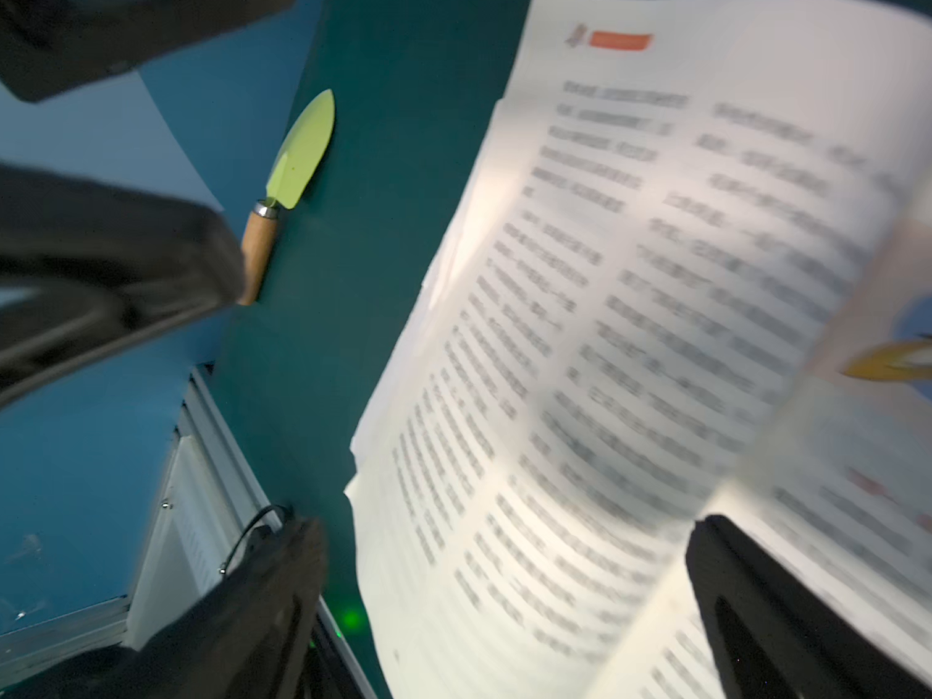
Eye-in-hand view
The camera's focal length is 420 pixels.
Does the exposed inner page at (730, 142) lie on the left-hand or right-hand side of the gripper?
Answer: Right.
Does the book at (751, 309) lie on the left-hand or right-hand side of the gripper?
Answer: Right.
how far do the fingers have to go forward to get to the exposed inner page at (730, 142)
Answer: About 8.3 cm.
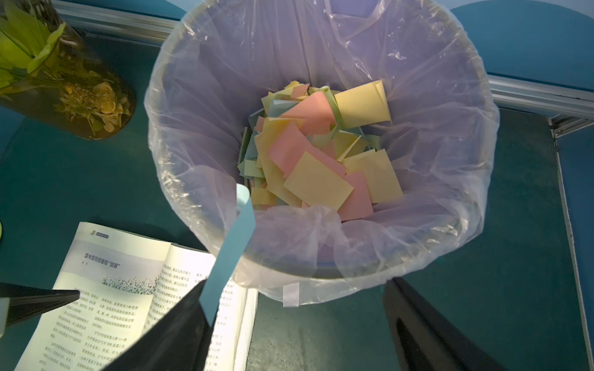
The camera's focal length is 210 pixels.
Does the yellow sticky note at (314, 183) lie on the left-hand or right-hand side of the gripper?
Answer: Right.
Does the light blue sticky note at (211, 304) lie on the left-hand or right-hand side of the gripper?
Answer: Left.
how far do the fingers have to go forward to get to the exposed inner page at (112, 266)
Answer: About 19.6 cm.
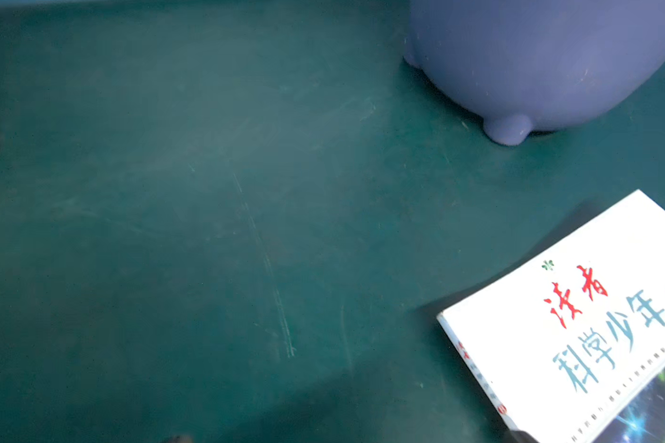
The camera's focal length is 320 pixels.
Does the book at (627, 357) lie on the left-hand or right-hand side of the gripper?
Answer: Right.
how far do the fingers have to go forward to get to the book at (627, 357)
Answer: About 5.7 cm.
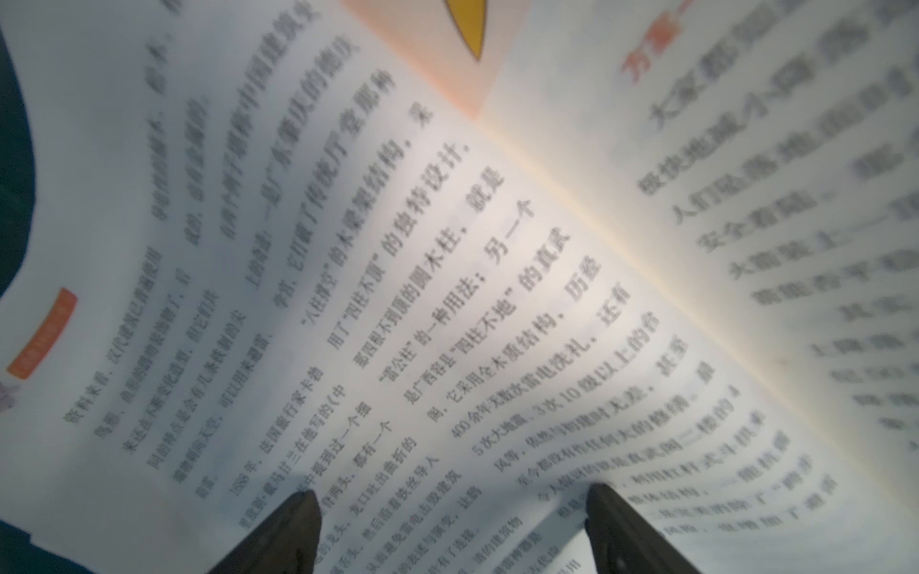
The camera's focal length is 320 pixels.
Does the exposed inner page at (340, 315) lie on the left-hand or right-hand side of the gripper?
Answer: Left.
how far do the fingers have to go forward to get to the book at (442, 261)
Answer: About 0.6 cm.
